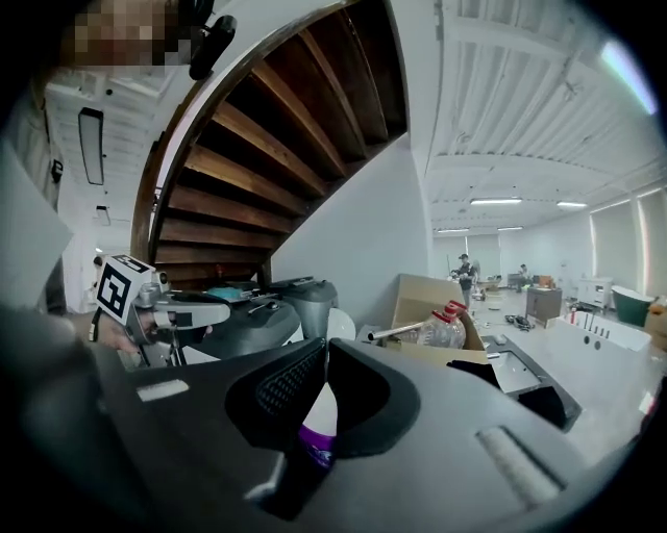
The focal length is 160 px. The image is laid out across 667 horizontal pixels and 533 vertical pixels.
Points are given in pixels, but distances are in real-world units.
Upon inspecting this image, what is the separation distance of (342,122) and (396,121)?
0.650 metres

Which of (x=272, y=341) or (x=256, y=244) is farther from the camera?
(x=256, y=244)

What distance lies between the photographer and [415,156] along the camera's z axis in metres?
1.336

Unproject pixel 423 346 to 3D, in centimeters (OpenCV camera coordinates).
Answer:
(44.4, 41.0, 63.3)

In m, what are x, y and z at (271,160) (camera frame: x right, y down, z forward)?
(-0.382, -0.646, 0.887)

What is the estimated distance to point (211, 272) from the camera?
4.567ft

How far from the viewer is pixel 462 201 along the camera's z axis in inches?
110.58

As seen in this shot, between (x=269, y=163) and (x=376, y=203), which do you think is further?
(x=376, y=203)

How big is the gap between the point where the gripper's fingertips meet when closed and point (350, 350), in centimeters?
2.7

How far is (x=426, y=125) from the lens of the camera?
3.157ft

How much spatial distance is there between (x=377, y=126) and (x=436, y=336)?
1.590 meters

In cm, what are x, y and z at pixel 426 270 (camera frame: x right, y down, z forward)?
(86.2, 8.7, 128.3)

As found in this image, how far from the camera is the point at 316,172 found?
4.345 feet

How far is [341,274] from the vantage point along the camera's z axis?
1555 millimetres

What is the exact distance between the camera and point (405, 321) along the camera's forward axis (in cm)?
112.9

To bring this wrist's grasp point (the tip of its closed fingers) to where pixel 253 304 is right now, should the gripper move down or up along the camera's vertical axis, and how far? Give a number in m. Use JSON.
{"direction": "down", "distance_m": 0.124}

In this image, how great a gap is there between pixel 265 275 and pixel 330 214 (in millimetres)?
1156

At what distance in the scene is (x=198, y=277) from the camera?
4.216ft

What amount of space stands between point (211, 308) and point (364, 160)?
1633mm

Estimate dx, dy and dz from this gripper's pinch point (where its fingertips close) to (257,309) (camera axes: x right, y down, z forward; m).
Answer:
(-0.267, 0.134, 0.444)

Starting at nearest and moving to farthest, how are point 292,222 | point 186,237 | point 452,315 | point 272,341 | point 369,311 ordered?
point 272,341 < point 452,315 < point 186,237 < point 369,311 < point 292,222

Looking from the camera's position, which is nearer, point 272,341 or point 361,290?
point 272,341

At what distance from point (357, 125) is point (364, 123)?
6.6cm

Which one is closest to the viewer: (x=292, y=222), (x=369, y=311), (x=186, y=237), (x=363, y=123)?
(x=186, y=237)

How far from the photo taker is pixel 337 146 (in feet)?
3.781

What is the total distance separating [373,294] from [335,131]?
55.83 inches

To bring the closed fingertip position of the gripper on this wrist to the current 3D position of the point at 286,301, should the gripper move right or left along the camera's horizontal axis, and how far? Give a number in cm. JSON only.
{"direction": "left", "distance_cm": 30.5}
